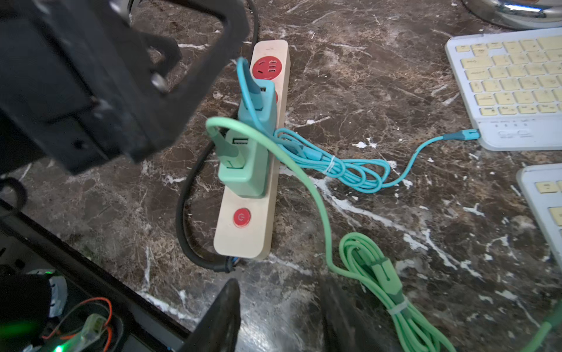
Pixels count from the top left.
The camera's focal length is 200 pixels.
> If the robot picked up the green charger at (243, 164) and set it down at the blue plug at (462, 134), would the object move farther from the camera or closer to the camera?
Farther
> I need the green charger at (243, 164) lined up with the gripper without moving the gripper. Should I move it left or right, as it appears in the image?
Right
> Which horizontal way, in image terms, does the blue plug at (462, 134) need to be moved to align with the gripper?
Left
